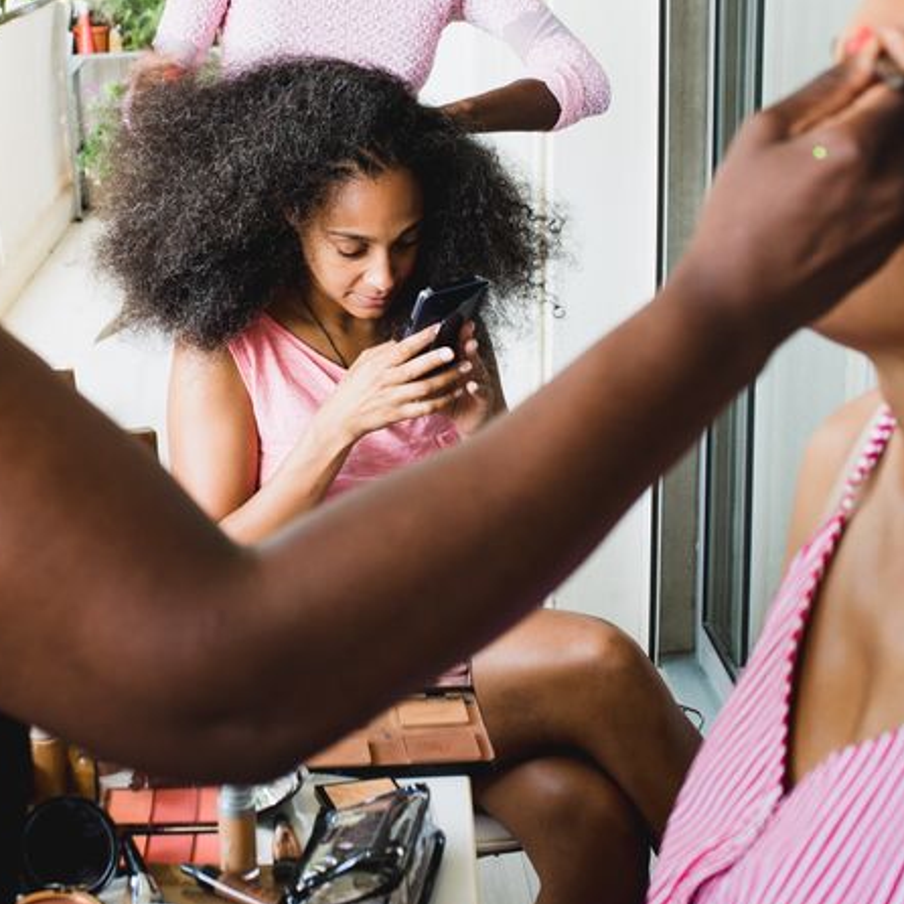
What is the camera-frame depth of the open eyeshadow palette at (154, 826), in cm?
197.9
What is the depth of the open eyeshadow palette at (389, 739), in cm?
222.3
